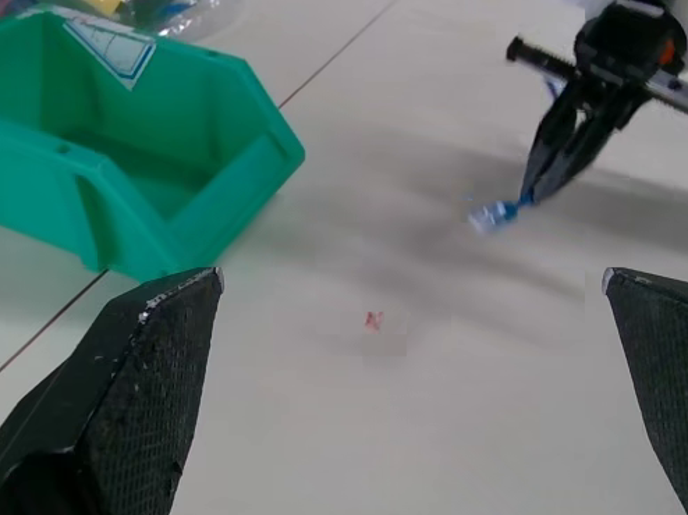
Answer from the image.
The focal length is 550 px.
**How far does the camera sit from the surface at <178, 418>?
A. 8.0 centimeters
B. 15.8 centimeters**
A

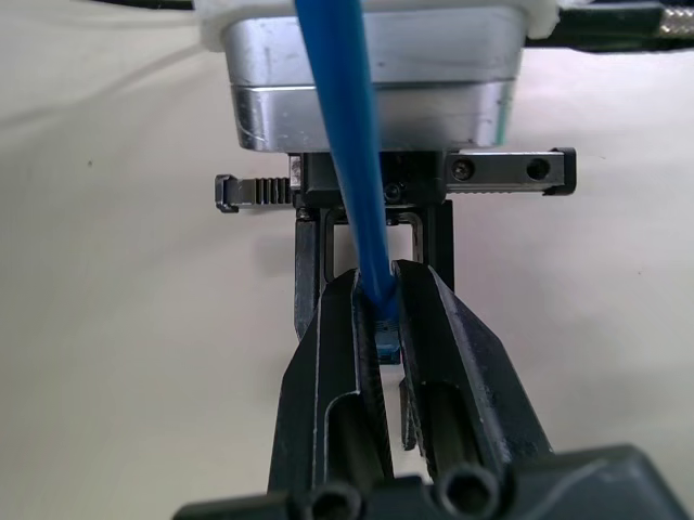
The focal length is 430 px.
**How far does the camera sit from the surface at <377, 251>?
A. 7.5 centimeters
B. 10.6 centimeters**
A

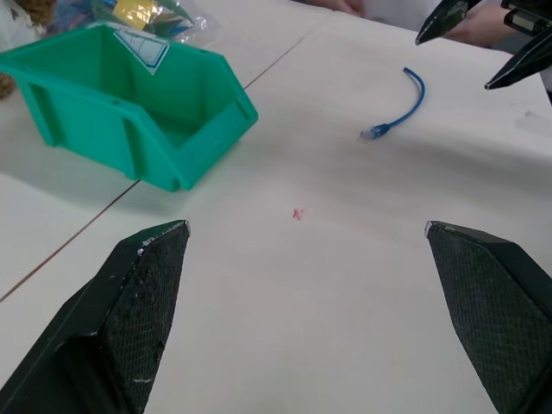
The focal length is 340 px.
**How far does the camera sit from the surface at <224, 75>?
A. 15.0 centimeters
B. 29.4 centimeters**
B

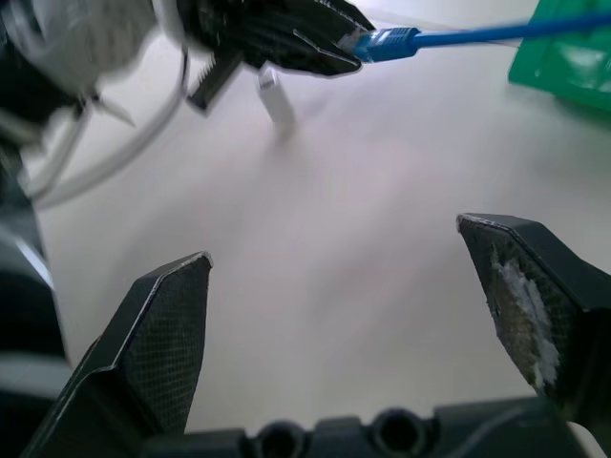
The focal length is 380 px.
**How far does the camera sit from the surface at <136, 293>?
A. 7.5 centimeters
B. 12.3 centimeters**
A

